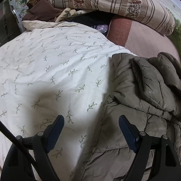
Relative to the camera, the pink mattress cover at (148, 40) sits at a depth of 0.32 m.
The distance from the camera to the olive-grey quilted puffer jacket at (141, 105) is 0.15 m.
From the viewpoint, the point at (92, 43) is farther than the point at (100, 61) by approximately 0.05 m.
The distance from the camera to the point at (99, 67) comes out to 0.25 m.
Looking through the camera, the point at (87, 43) is about 0.31 m away.
The real-world distance between the olive-grey quilted puffer jacket at (141, 105) and the point at (64, 107) is approximately 0.16 m.
Comparing the point at (64, 107) and the point at (142, 51), the smaller distance from the camera belongs to the point at (64, 107).
In this image, the depth of the point at (134, 96) is roughly 0.15 m.
